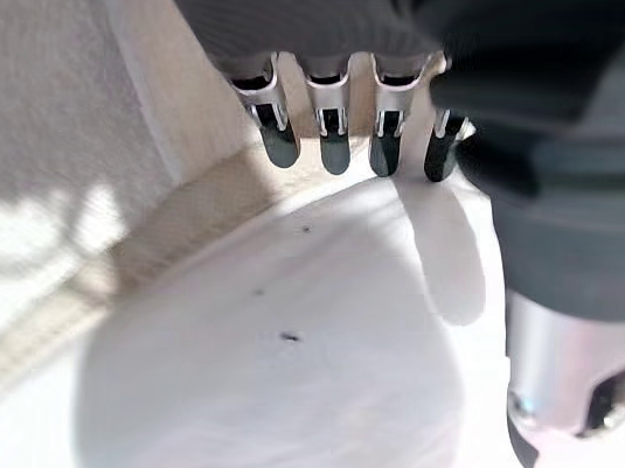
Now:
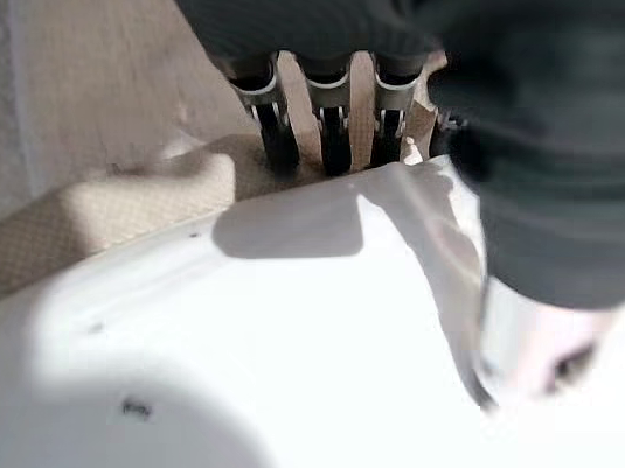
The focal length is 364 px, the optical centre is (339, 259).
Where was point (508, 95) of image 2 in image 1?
on the gripper
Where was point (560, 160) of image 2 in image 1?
on the gripper
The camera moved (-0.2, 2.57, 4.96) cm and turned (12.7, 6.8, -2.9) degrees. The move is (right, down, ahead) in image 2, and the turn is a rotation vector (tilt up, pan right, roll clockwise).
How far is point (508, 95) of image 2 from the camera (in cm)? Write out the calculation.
Same point in image 1: it moves with the camera, so can't triangulate
Depth: about 6.4 cm
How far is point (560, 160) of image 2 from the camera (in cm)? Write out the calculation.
Same point in image 1: it moves with the camera, so can't triangulate
Depth: about 6.5 cm
